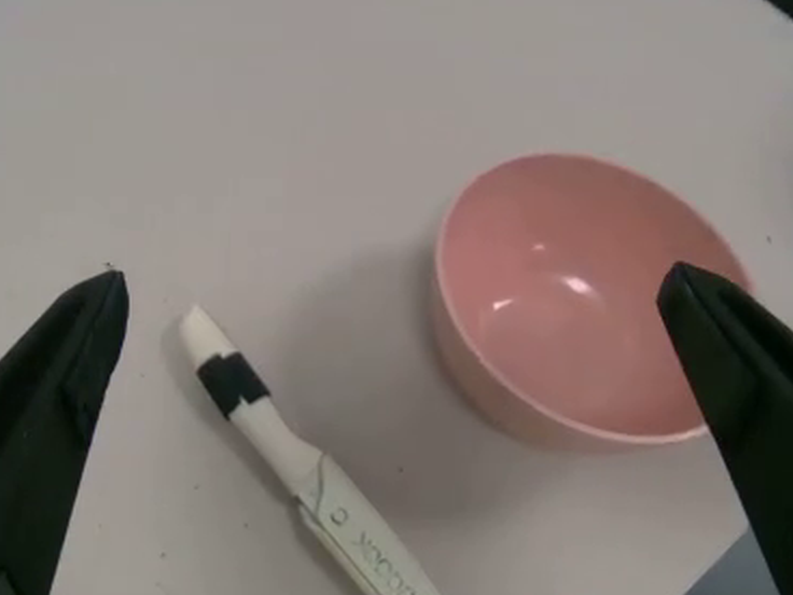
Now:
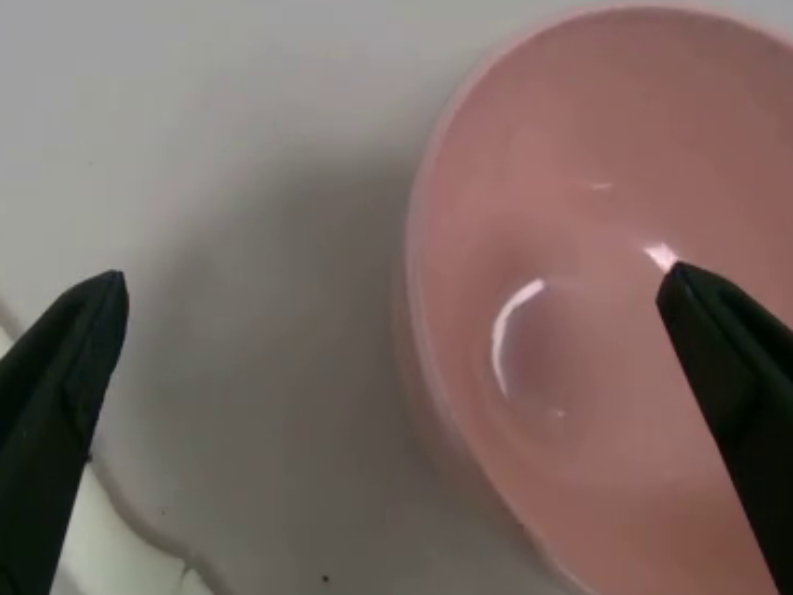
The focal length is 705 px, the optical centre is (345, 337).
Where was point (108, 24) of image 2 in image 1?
[256, 179]
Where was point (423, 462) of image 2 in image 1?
[450, 405]
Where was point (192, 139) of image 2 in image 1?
[306, 237]
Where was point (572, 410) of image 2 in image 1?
[536, 375]
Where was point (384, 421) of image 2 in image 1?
[426, 383]
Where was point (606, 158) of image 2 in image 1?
[541, 233]
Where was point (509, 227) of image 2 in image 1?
[490, 273]
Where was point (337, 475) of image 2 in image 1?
[400, 411]
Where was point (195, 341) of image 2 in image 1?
[315, 340]
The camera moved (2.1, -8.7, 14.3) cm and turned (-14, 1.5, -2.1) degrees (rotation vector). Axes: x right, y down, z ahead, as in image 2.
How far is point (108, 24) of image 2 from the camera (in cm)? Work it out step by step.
In image 1: (256, 179)
Lens distortion: small
With the camera's turn undone = (256, 179) rotated by (14, -1.5, 2.1) degrees = (238, -22)
Parallax in x = 238 - 108 = 130 px
Pixels from centre = 238 - 345 = -107 px
Depth = (focal length * move right - pixels from centre * move ahead) / parallax = (705 * 2.1 - (-107) * 14.3) / 130 = (1480.5 - (-1530.1)) / 130 = 3010.6 / 130 = 23.2 cm
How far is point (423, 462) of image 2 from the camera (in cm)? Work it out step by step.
In image 1: (450, 405)
Lens distortion: small
With the camera's turn undone = (450, 405) rotated by (14, -1.5, 2.1) degrees = (432, 235)
Parallax in y = 235 - 462 = -227 px
Pixels from centre = 235 - 337 = -102 px
Depth = (focal length * move down - pixels from centre * move ahead) / parallax = (705 * (-8.7) - (-102) * 14.3) / (-227) = (-6133.5 - (-1458.6)) / (-227) = -4674.9 / (-227) = 20.6 cm
